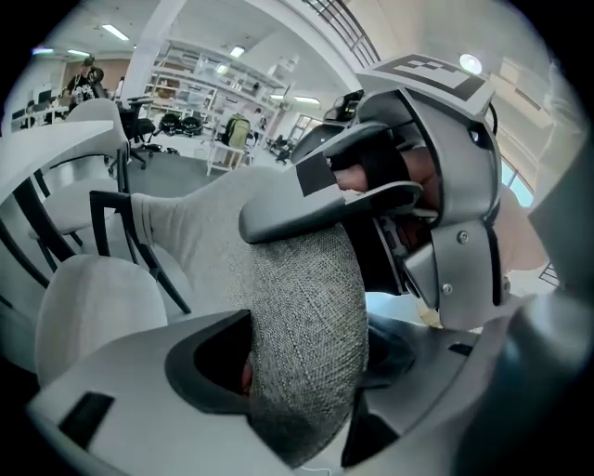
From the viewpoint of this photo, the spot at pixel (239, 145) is 1.55 metres away.
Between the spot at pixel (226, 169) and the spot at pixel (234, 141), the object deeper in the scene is the spot at pixel (226, 169).
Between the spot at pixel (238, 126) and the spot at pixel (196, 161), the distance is 0.90 metres.
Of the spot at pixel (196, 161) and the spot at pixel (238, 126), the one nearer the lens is the spot at pixel (238, 126).
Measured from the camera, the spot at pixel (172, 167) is 1.30 metres away.
